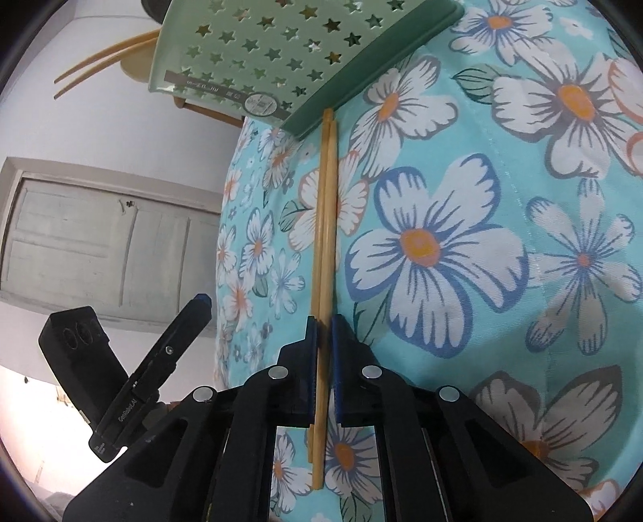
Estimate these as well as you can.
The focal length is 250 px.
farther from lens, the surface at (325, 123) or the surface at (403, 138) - The surface at (325, 123)
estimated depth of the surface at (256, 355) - 189mm
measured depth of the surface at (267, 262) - 190mm
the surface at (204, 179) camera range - 1316mm
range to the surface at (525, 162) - 55mm
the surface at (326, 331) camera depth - 116mm
